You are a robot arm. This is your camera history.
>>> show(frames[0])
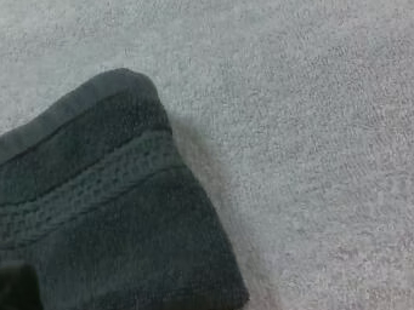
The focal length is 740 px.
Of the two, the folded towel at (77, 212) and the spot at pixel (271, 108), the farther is the spot at pixel (271, 108).
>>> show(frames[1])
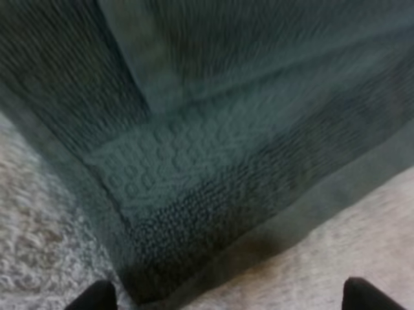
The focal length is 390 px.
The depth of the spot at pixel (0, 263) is 102 millimetres.
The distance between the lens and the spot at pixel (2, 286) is 104 millimetres.
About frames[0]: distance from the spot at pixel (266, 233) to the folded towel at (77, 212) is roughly 99 millimetres
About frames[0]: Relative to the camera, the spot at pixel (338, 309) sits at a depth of 360 millimetres.
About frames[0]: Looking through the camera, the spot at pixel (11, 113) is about 468 millimetres away.
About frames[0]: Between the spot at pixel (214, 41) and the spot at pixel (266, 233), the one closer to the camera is the spot at pixel (266, 233).
